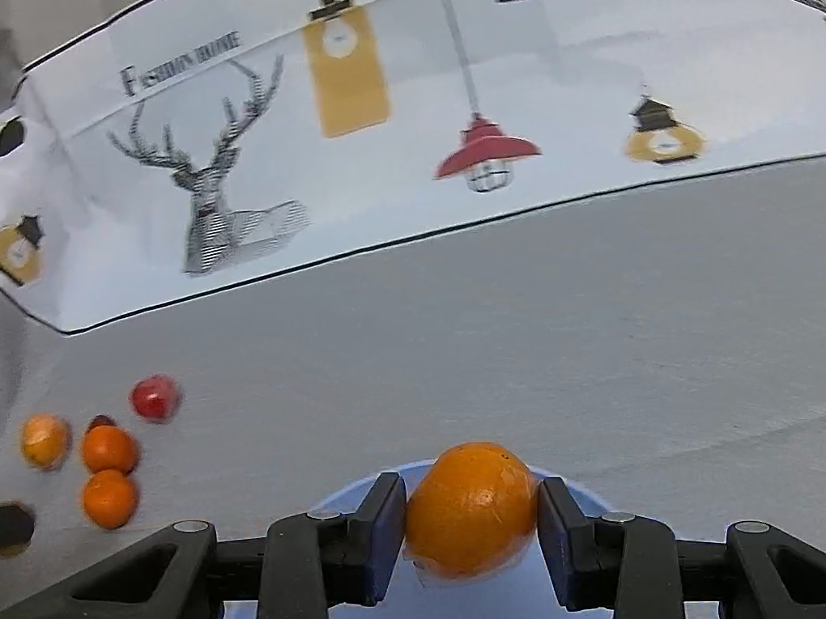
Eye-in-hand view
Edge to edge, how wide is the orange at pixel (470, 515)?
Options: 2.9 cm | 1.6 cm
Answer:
2.9 cm
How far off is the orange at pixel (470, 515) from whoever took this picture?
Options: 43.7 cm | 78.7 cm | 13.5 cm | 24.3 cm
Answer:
13.5 cm
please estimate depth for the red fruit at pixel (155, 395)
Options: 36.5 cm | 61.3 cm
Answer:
36.5 cm
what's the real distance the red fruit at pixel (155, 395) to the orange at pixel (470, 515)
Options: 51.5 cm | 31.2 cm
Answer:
31.2 cm
